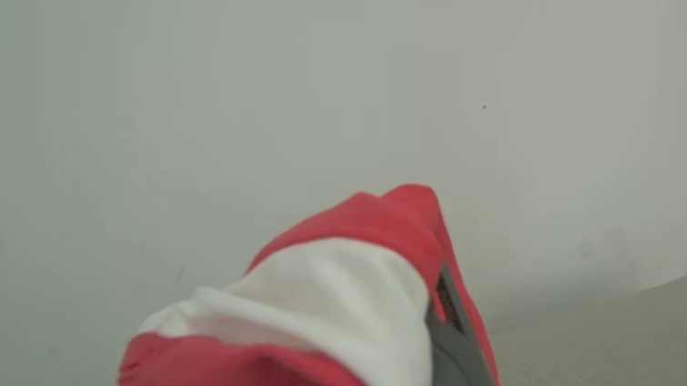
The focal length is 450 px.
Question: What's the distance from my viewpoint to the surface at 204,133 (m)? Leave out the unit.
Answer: 0.430

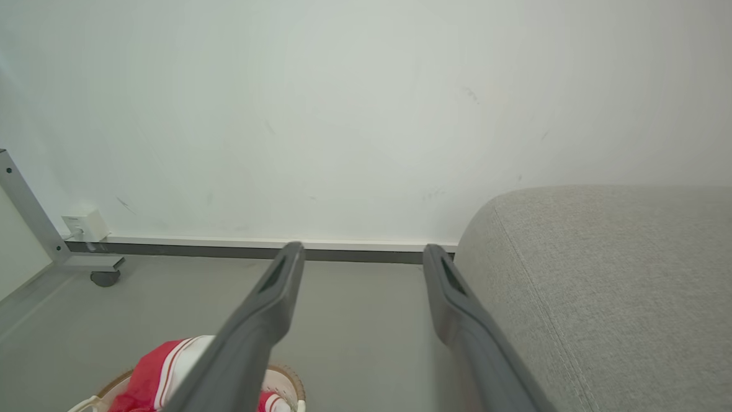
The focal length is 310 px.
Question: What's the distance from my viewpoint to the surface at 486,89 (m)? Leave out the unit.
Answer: 0.593

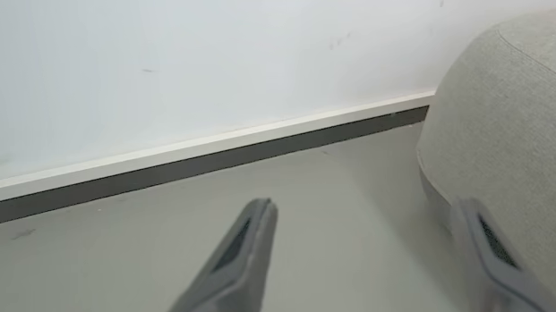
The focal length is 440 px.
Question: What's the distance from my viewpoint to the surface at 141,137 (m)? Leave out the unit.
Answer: 0.671

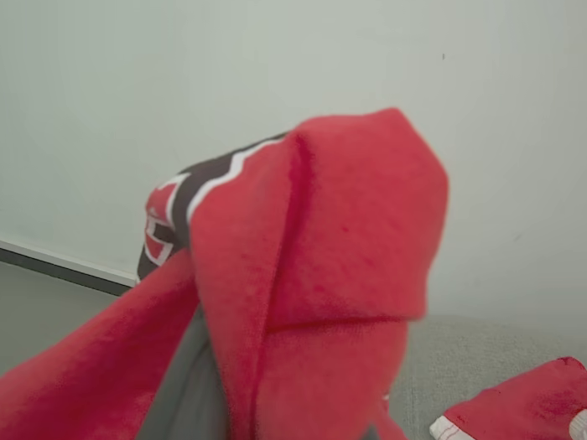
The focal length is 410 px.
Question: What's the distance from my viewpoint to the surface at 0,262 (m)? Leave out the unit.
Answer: 0.961

